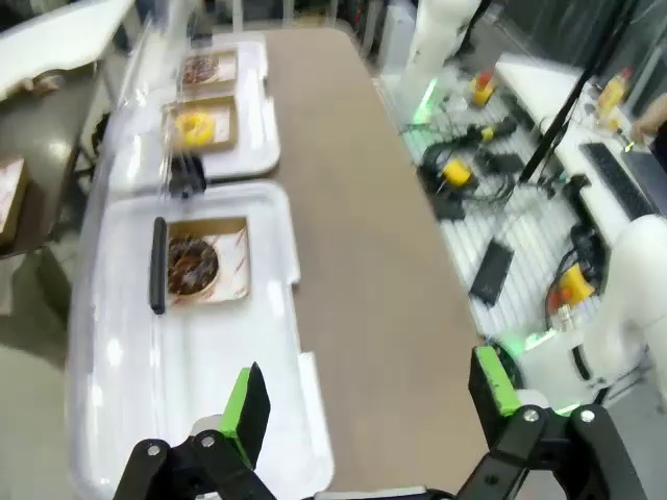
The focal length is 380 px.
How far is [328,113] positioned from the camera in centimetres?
72.1

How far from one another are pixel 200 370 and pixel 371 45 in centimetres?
245.6

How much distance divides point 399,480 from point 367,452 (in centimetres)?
5.6

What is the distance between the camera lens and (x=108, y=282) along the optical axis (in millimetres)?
298

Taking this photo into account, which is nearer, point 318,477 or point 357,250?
point 318,477

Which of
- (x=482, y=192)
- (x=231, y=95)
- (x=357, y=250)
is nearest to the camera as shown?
(x=357, y=250)

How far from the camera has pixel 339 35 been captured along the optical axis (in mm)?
896

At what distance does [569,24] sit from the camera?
251.4cm

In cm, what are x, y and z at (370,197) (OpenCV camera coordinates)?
(6.3, -9.6, 62.2)

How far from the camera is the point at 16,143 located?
1.350ft

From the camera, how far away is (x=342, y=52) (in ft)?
2.791

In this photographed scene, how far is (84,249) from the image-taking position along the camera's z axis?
0.332 meters

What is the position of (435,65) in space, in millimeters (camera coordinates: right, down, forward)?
(263, -486, 859)

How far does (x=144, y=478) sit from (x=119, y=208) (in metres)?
0.326

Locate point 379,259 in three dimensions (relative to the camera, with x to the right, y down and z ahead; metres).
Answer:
(0.071, 0.007, 0.564)

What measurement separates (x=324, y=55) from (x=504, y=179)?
0.546 m

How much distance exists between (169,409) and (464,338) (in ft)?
1.345

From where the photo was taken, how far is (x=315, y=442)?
1.313ft

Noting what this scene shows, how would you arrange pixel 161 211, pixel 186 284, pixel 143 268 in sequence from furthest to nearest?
pixel 186 284, pixel 161 211, pixel 143 268

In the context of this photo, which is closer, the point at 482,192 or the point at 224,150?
the point at 224,150

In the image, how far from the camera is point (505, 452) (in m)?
0.078

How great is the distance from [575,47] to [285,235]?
3584 millimetres

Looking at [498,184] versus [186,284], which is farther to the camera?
[498,184]
